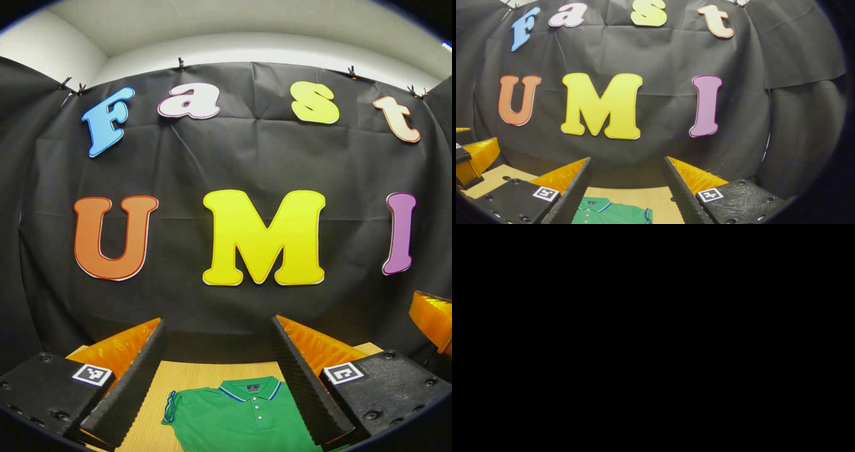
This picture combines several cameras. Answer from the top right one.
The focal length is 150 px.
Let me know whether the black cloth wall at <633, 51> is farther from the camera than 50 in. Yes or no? No
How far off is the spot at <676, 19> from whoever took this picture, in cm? 68 cm
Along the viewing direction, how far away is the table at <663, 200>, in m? 0.57 m
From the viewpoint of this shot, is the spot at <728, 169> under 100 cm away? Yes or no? Yes
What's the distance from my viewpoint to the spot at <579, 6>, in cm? 57 cm
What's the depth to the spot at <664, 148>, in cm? 62 cm
